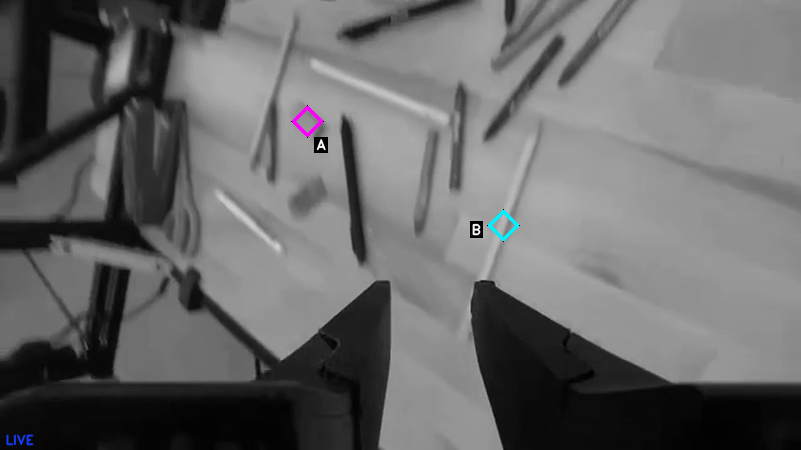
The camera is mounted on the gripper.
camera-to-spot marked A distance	42 centimeters
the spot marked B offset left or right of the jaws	right: 7 centimeters
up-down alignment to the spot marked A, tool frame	up: 1 centimeter
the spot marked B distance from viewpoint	31 centimeters
